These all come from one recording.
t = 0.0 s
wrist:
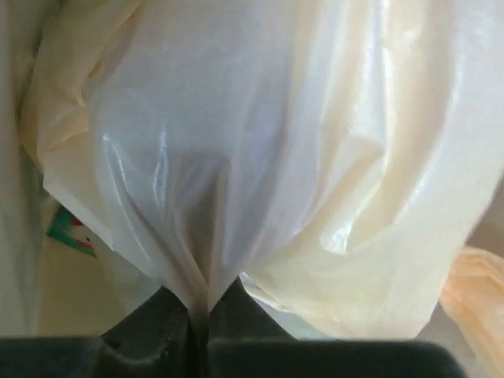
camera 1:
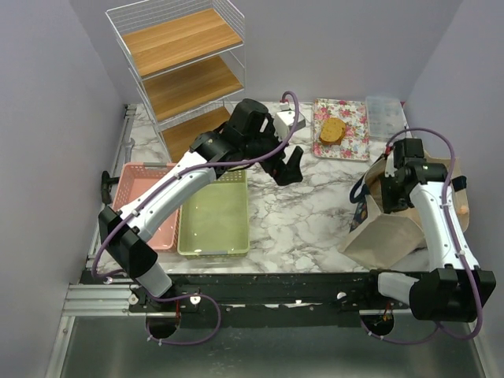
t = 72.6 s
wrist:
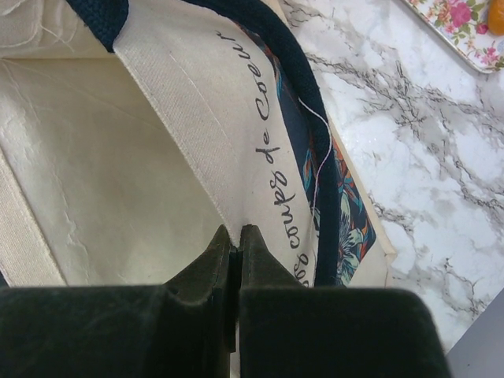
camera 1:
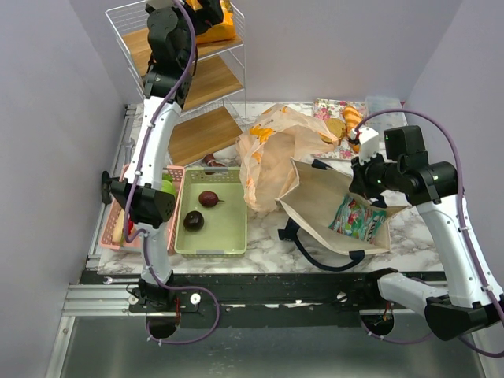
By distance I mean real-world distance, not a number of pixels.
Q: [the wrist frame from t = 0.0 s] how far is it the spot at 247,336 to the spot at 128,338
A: ~2.2 centimetres
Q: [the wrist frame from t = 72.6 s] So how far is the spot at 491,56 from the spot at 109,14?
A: Just about 42.7 centimetres.
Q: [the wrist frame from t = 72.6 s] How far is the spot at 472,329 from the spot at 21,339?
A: Somewhere around 53.8 centimetres.
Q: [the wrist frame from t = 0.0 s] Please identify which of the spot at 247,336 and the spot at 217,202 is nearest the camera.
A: That would be the spot at 247,336.
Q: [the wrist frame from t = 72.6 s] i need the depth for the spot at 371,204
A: Around 39.6 centimetres.
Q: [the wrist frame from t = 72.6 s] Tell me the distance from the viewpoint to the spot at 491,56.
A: That's 36.2 centimetres.
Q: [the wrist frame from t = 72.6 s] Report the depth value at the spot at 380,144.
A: I'd estimate 38.5 centimetres.
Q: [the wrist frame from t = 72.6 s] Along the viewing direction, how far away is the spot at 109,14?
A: 11.3 centimetres, roughly.
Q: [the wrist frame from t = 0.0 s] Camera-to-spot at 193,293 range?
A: The spot at 193,293 sits about 10.1 centimetres away.
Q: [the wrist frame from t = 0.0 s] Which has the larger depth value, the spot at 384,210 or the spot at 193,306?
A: That's the spot at 384,210.
